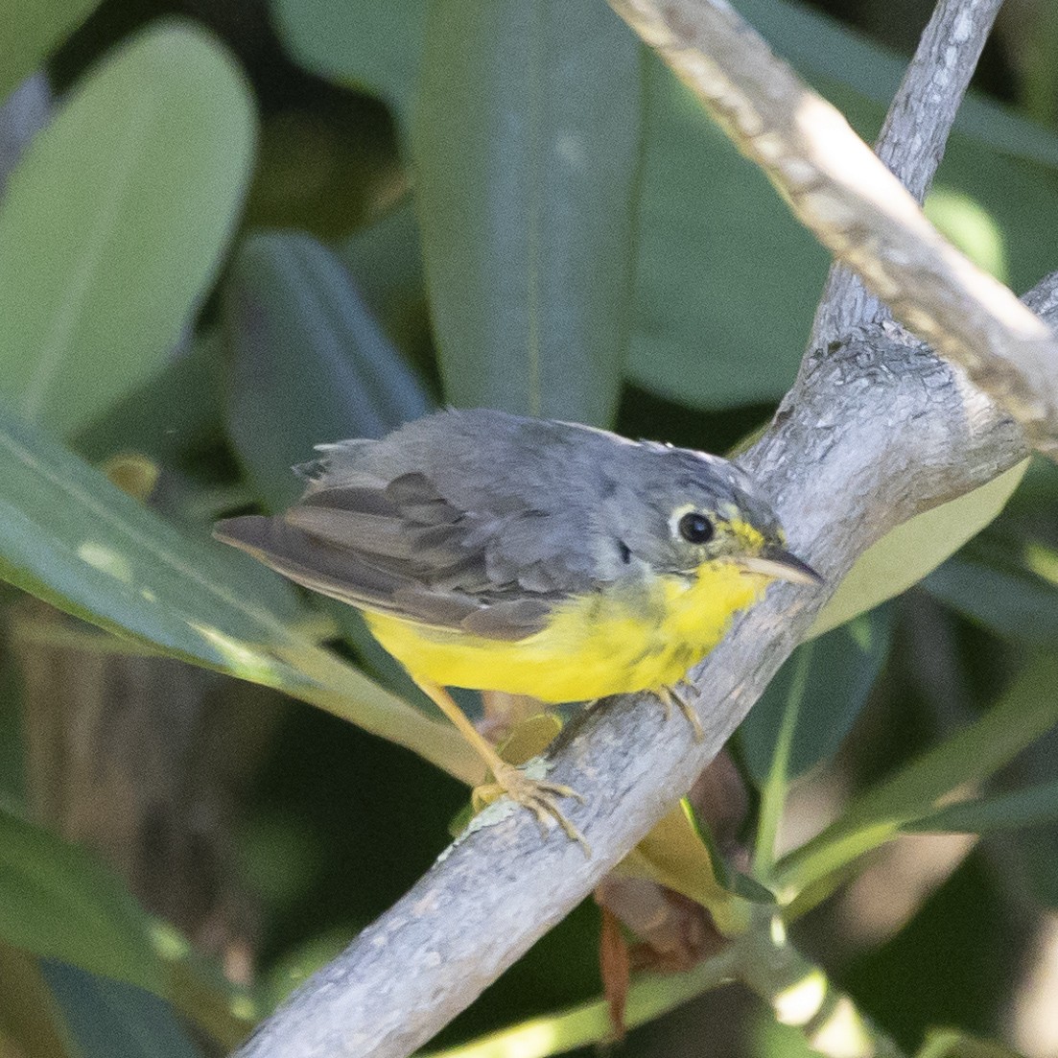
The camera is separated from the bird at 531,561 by 0.401 m.
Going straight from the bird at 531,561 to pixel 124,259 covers 0.195 m.
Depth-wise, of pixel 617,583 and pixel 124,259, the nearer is pixel 617,583.
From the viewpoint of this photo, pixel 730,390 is 0.518 m away.
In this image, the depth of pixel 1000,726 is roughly 0.460 m.
